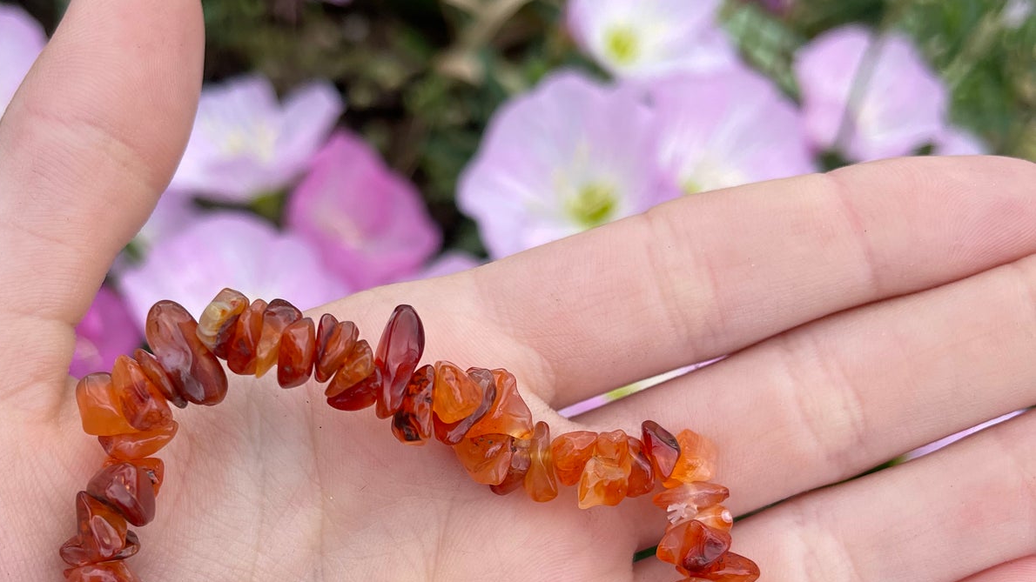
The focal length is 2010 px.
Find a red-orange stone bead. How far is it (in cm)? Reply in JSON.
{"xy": [397, 357], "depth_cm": 25.2}
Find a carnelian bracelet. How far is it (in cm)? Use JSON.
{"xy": [413, 417], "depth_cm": 25.4}
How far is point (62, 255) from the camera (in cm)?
23.7
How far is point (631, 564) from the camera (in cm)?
26.7
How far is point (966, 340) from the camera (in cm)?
26.5
